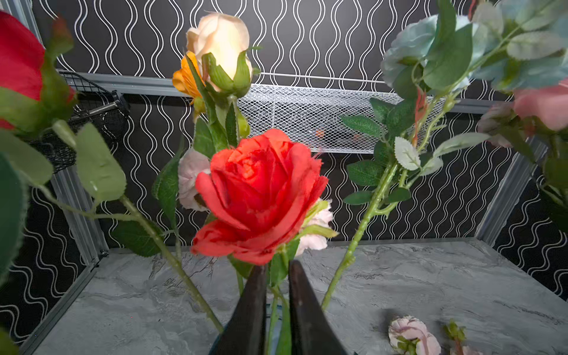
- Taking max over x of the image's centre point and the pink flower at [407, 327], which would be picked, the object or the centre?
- the object
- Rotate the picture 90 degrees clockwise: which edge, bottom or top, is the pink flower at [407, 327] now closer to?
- bottom
